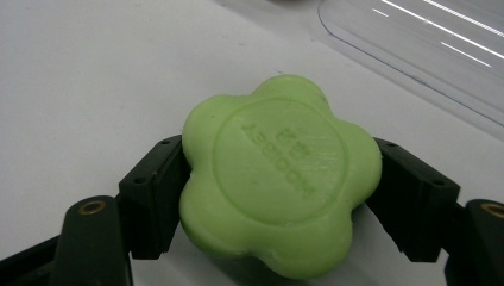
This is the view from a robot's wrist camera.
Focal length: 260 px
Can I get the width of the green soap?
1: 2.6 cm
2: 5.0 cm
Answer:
2
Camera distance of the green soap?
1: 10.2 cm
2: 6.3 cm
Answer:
2
